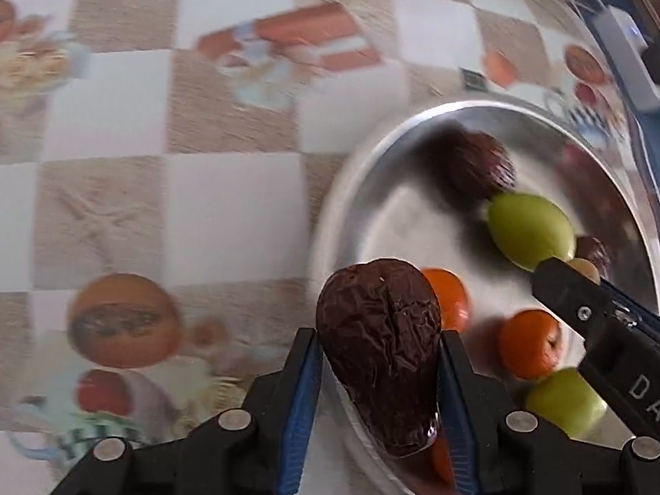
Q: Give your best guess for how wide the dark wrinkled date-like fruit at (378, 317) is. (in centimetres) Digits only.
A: 2.9
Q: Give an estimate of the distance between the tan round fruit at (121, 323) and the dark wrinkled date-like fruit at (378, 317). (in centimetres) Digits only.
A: 12.0
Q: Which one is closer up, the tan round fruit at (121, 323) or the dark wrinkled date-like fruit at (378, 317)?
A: dark wrinkled date-like fruit
